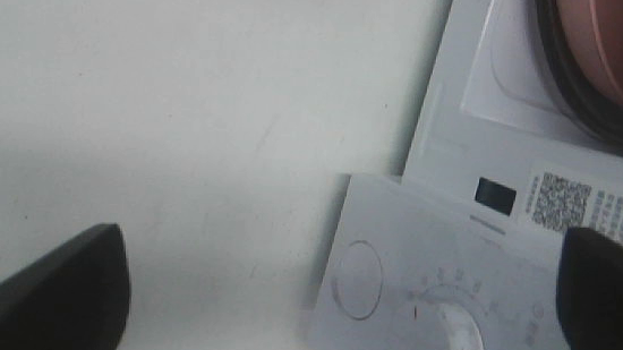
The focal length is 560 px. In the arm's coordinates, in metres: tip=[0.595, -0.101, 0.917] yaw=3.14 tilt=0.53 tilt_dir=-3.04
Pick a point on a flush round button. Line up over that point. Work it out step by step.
Flush round button: pixel (358, 275)
Where the gripper would land: (151, 90)
Gap right in the image ≈ 0.081 m
Gap up in the image ≈ -0.096 m
Image right, in the arm's axes = (cos(yaw), sin(yaw)) = (cos(3.14), sin(3.14)) = (-1.000, 0.002)
Image up, in the arm's axes = (-sin(yaw), cos(yaw)) = (-0.002, -1.000)
Move = gap right × image right + gap up × image up = 0.081 × (-1.000, 0.002) + (-0.096) × (-0.002, -1.000) = (-0.081, 0.096) m
Target = tip + move = (0.595, -0.101) + (-0.081, 0.096) = (0.514, -0.005) m
Length of the move = √((-0.081)² + 0.096²) = 0.126 m
Lined up to begin with (within 0.02 m)? 0.126 ≥ 0.02, so no
